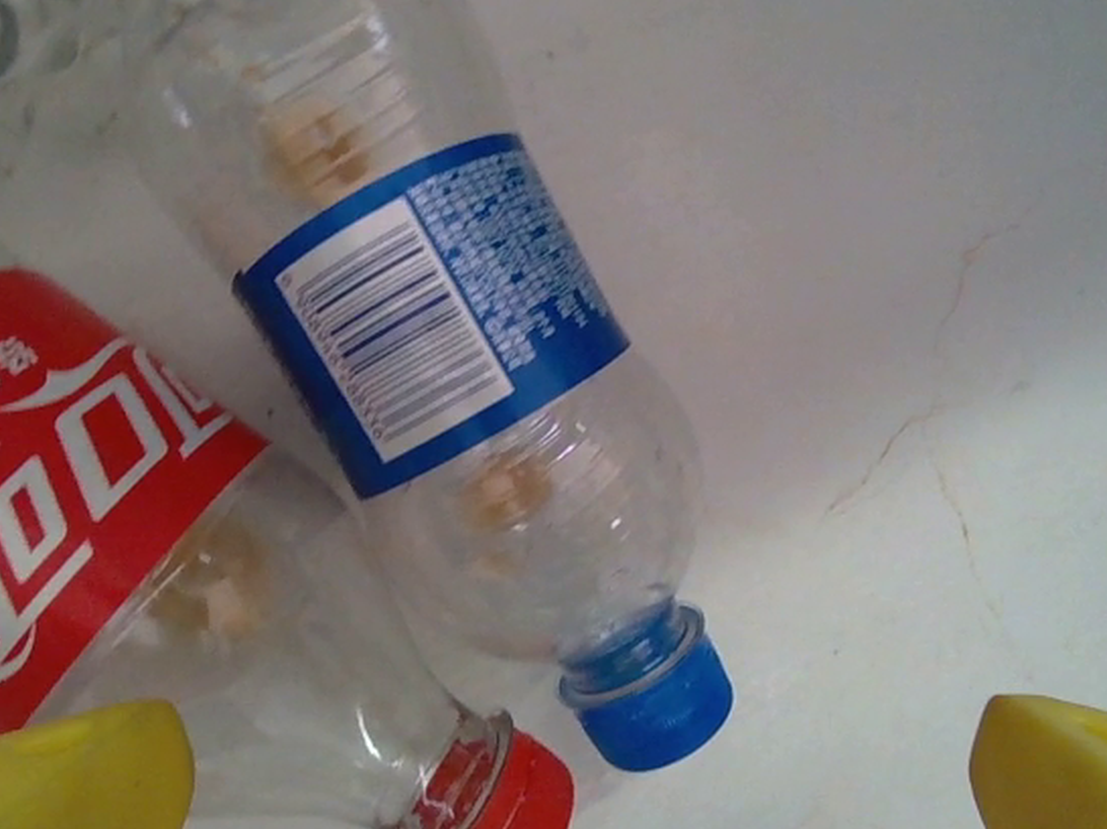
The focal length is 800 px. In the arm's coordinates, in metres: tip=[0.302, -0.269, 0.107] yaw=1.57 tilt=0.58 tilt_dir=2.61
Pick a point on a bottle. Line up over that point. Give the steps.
Bottle: pixel (325, 138)
Going straight down, the gripper lands at: (491, 655)
Error right in the image ~ -0.029 m
Error up in the image ~ 0.081 m
Image right, in the arm's axes = (cos(yaw), sin(yaw)) = (cos(1.57), sin(1.57)) = (0.001, 1.000)
Image up, in the arm's axes = (-sin(yaw), cos(yaw)) = (-1.000, 0.001)
Move = error right * image right + error up * image up = -0.029 * (0.001, 1.000) + 0.081 * (-1.000, 0.001) = (-0.081, -0.029) m
Target = tip + move = (0.302, -0.269) + (-0.081, -0.029) = (0.221, -0.298) m
Distance to move = sqrt((-0.081)**2 + (-0.029)**2) = 0.086 m
Lined up to begin with (within 0.02 m)? 0.086 >= 0.02, so no
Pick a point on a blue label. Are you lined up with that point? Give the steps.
Blue label: pixel (432, 311)
Going straight down, the gripper lands at: (491, 655)
Error right in the image ~ -0.013 m
Error up in the image ~ 0.055 m
Image right, in the arm's axes = (cos(yaw), sin(yaw)) = (cos(1.57), sin(1.57)) = (0.001, 1.000)
Image up, in the arm's axes = (-sin(yaw), cos(yaw)) = (-1.000, 0.001)
Move = error right * image right + error up * image up = -0.013 * (0.001, 1.000) + 0.055 * (-1.000, 0.001) = (-0.055, -0.013) m
Target = tip + move = (0.302, -0.269) + (-0.055, -0.013) = (0.247, -0.282) m
Distance to move = sqrt((-0.055)**2 + (-0.013)**2) = 0.057 m
Lined up (within 0.02 m)? 0.057 >= 0.02, so no
